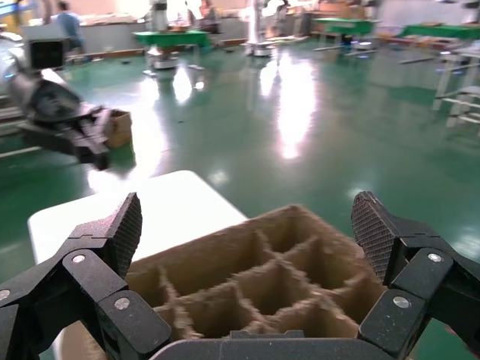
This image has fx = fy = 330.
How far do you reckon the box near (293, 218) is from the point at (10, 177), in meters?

2.970

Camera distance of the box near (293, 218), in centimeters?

62.2

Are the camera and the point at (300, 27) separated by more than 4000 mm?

yep

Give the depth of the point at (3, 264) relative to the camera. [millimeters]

1892

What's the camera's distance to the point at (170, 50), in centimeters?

653.8

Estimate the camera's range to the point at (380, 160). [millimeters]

3271

